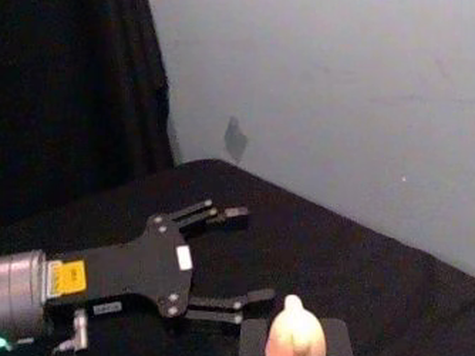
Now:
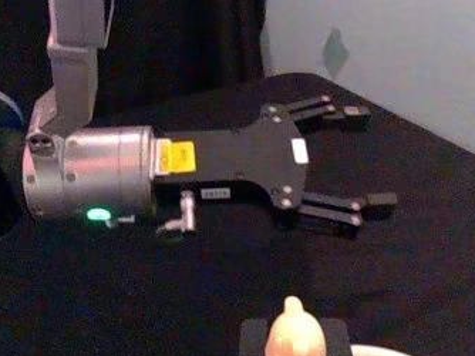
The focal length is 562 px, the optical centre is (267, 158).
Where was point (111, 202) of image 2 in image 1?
[5, 330]
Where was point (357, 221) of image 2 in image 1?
[238, 321]
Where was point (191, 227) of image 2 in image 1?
[83, 345]
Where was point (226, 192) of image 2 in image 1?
[118, 306]
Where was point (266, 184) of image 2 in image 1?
[153, 294]
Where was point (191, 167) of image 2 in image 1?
[81, 286]
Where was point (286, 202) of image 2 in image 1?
[172, 310]
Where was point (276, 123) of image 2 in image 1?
[162, 232]
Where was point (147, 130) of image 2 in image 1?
[37, 254]
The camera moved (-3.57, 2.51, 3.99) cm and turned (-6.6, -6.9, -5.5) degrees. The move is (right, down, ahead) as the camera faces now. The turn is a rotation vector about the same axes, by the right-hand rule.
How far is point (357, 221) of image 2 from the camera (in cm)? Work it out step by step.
Match in image 1: (238, 321)
Lens distortion: small
Without the rotation = (238, 321) rotated by (6.6, 6.9, 5.5) degrees = (294, 253)
Disparity in x = 294 - 357 = -63 px
Pixels from centre = 294 - 267 = 27 px
Depth = (focal length · move right - pixels from centre · move ahead) / disparity = (562 · (-3.57) - 27 · 3.99) / (-63) = (-2006.34 - 107.73) / (-63) = -2114.07 / (-63) = 33.6 cm
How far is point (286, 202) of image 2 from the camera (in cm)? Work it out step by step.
Match in image 1: (172, 310)
Lens distortion: small
Without the rotation = (172, 310) rotated by (6.6, 6.9, 5.5) degrees = (231, 235)
Disparity in x = 231 - 286 = -55 px
Pixels from centre = 231 - 267 = -36 px
Depth = (focal length · move right - pixels from centre · move ahead) / disparity = (562 · (-3.57) - (-36) · 3.99) / (-55) = (-2006.34 - (-143.64)) / (-55) = -1862.7 / (-55) = 33.9 cm
